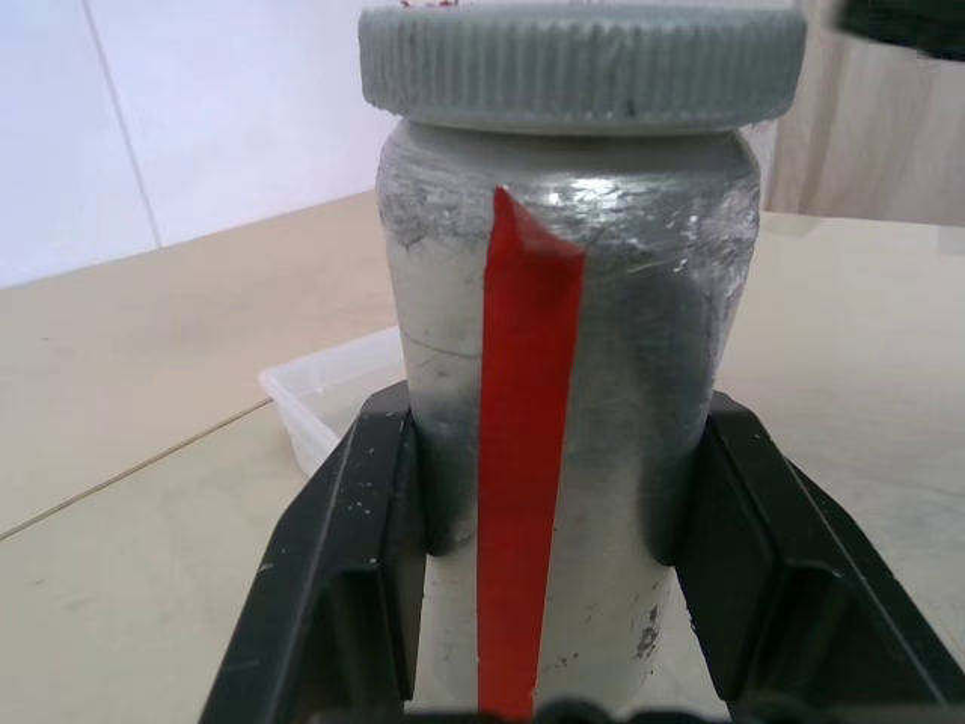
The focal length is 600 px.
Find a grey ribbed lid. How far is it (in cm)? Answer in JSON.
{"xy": [514, 68], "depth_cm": 5.5}
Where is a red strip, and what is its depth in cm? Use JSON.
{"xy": [514, 614], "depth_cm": 7.5}
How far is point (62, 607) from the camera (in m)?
0.20
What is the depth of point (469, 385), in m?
0.07
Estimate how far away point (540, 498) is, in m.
0.07
